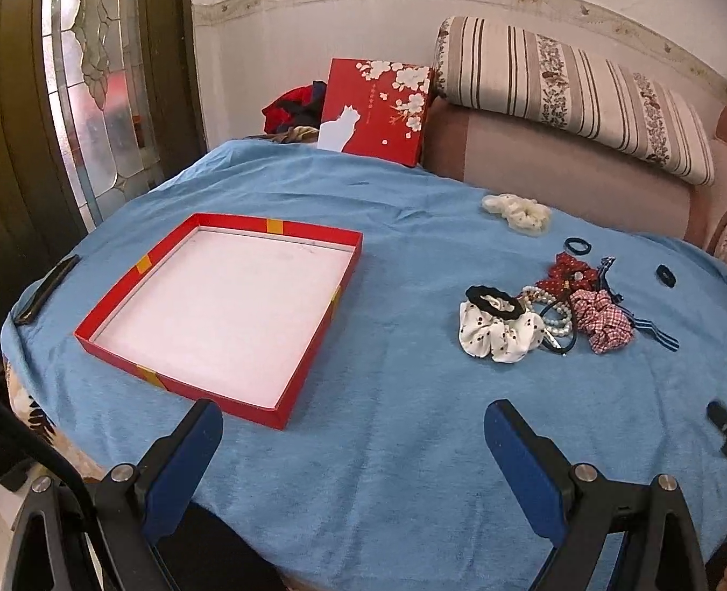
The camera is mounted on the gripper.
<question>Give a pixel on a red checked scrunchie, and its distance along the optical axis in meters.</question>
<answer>[604, 320], 0.296 meters</answer>
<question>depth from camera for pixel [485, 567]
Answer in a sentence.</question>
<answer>The estimated depth of pixel [485, 567] from the camera is 0.153 meters.</answer>
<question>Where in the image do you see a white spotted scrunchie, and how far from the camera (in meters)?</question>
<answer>[499, 328], 0.280 meters</answer>
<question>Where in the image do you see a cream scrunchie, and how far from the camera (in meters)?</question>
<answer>[518, 212], 0.495 meters</answer>
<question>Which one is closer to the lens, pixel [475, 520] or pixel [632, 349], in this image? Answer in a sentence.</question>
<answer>From the camera's viewpoint, the closer of pixel [475, 520] and pixel [632, 349] is pixel [475, 520].</answer>
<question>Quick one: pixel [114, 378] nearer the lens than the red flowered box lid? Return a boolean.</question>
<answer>True</answer>
